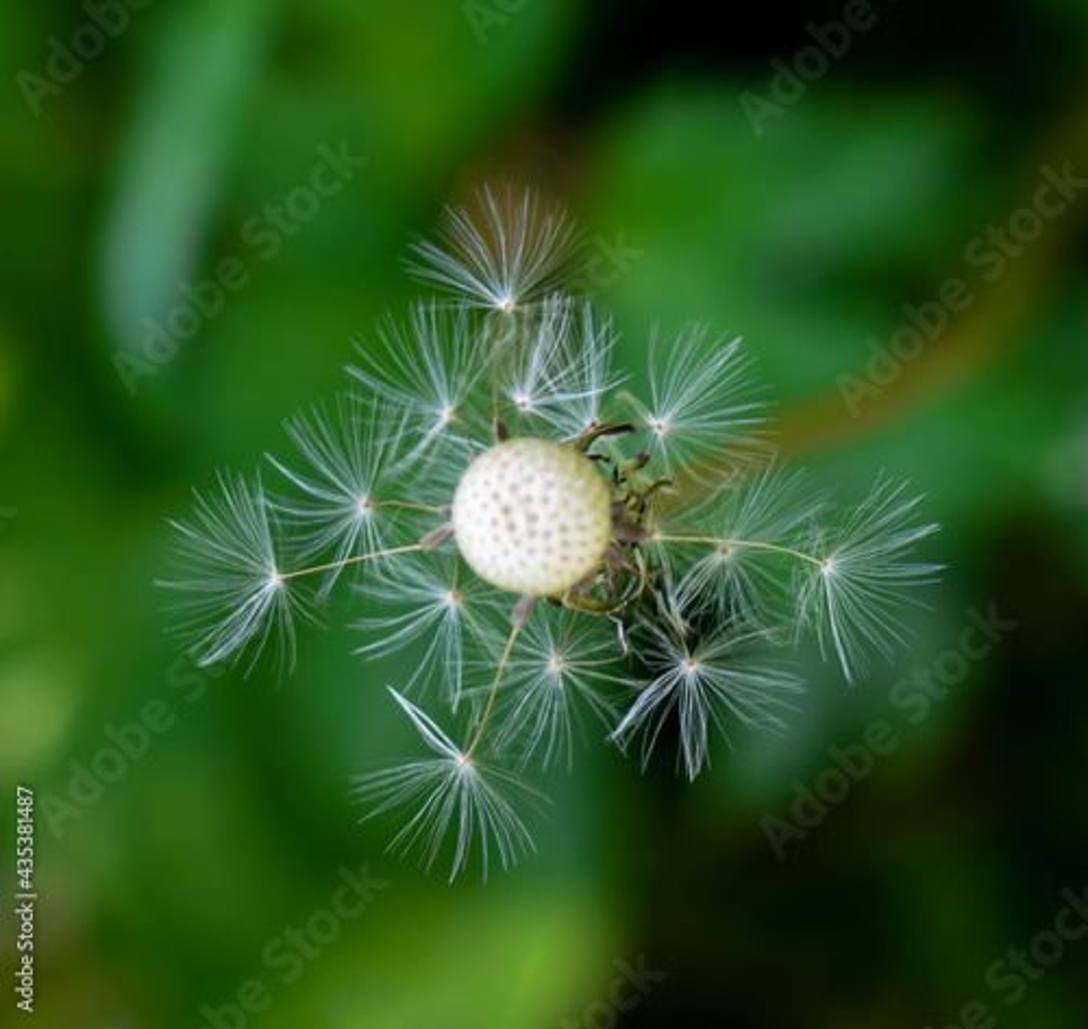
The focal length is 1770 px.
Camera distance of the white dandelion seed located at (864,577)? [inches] The depth is 3.9 inches.
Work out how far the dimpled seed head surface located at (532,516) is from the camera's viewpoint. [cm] Looks like 8.4 centimetres.
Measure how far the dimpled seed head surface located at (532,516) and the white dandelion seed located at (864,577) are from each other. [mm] My estimate is 23 millimetres.
